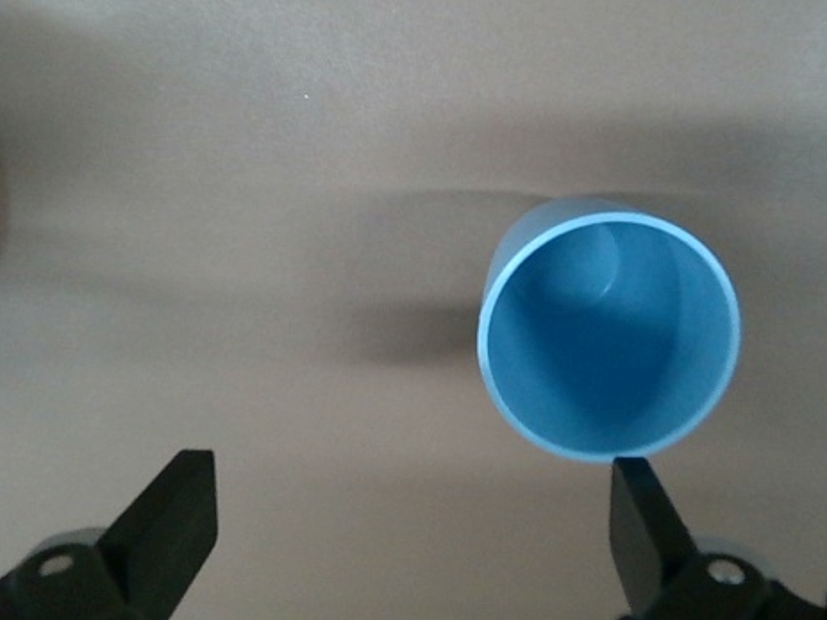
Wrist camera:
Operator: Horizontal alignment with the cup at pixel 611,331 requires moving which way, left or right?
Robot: Right
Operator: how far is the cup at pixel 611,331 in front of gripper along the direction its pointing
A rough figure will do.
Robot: Approximately 0.13m
